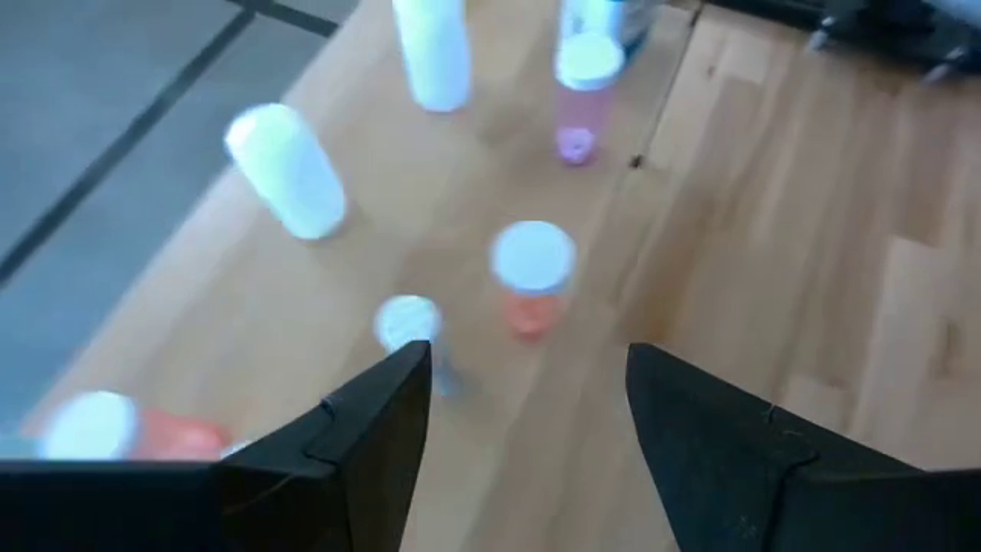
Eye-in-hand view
Input: When the pink bottle located at 590,52 and the small white-capped bottle located at 273,147 are slid together sideways, which edge of the pink bottle located at 590,52 makes contact, right or left?
Output: left
Input: If the robot exchanged the positions of the small white-capped bottle located at 273,147 and the pink bottle located at 590,52, would the pink bottle located at 590,52 appear on the left or right of the small white-capped bottle located at 273,147?
Output: left
Input: If this photo were flipped upside down, would the pink bottle located at 590,52 appear above the small white-capped bottle located at 273,147?
Output: no
